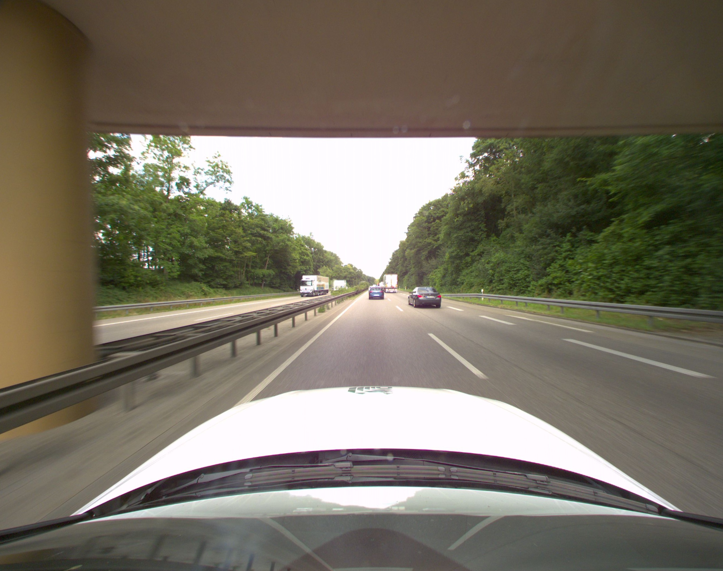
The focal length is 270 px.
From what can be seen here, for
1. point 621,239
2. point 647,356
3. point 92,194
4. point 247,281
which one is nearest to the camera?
point 92,194

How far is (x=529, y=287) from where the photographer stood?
777 inches

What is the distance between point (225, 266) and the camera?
1436 inches

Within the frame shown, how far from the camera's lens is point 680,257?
33.8 ft

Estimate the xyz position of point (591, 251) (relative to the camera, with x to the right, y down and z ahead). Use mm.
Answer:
(13574, -1962, 16348)

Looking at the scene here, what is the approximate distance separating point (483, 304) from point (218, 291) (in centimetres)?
3172

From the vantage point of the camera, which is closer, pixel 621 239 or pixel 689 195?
pixel 689 195

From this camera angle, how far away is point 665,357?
5.57 m

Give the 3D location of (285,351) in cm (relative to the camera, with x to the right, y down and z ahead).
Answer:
(-191, 157, 638)

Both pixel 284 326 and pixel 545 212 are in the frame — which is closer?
pixel 284 326

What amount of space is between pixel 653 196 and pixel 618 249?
3582mm

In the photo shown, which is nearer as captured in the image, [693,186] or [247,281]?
[693,186]

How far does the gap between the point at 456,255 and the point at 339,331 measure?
93.7 ft

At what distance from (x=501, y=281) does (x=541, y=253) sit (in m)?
6.13

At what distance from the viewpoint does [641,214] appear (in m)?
11.9

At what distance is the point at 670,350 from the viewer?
610cm

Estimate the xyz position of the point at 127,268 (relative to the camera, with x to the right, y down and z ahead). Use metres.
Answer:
(-20.37, -1.34, 23.06)

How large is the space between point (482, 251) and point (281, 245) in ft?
107

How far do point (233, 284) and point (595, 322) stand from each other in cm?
4067

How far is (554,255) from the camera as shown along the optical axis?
17837 mm

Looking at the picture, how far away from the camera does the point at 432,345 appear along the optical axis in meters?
6.90

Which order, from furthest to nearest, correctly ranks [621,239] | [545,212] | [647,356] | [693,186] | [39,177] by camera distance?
[545,212]
[621,239]
[693,186]
[647,356]
[39,177]

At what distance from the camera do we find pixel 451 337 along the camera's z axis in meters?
7.93
